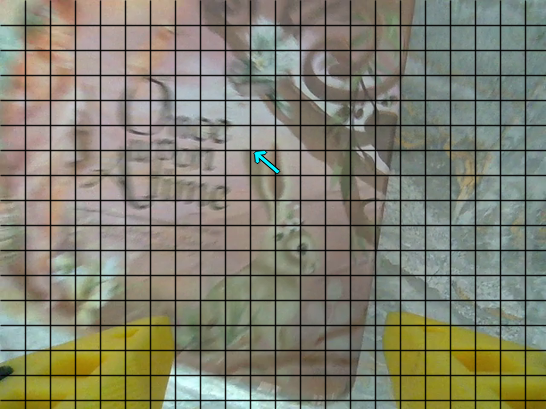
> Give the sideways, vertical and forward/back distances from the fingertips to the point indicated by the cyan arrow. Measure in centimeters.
Move the gripper 0.8 cm left, 3.2 cm up and 6.4 cm forward.
